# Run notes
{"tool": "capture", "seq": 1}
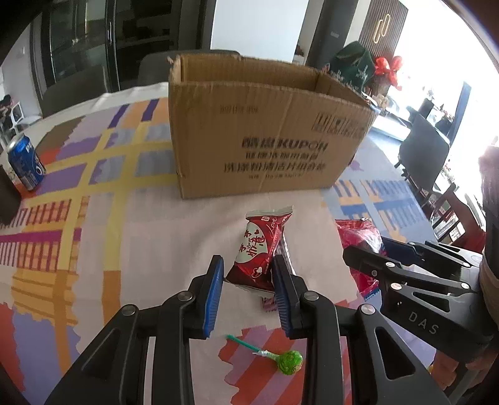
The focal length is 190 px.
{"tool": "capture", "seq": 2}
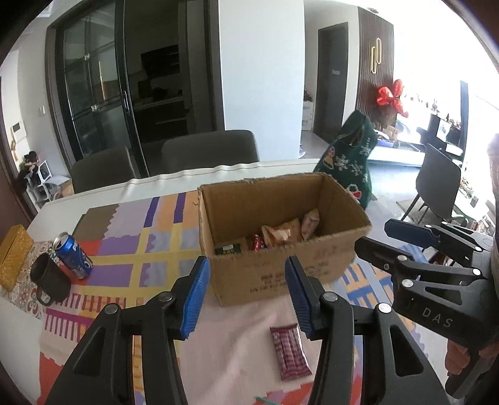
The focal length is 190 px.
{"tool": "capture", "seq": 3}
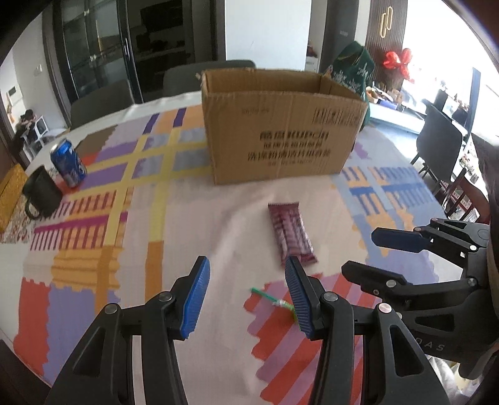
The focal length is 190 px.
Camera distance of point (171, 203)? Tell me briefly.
Depth: 281 millimeters.
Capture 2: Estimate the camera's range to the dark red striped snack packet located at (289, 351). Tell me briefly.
Close to 226 millimeters.
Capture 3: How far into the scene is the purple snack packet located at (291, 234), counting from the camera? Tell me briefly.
Roughly 242 millimeters from the viewpoint.
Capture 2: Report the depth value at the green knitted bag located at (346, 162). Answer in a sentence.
That's 397 millimeters.
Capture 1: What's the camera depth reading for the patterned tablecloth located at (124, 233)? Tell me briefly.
197 millimeters from the camera.
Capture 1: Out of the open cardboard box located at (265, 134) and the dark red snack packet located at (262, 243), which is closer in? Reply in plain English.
The dark red snack packet, by the look of it.
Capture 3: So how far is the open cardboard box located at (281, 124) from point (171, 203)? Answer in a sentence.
It's about 197 millimeters.
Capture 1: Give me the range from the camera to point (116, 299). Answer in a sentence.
It's roughly 153 millimeters from the lens.
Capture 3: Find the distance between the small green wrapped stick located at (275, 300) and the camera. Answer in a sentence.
I'd say 200 millimeters.
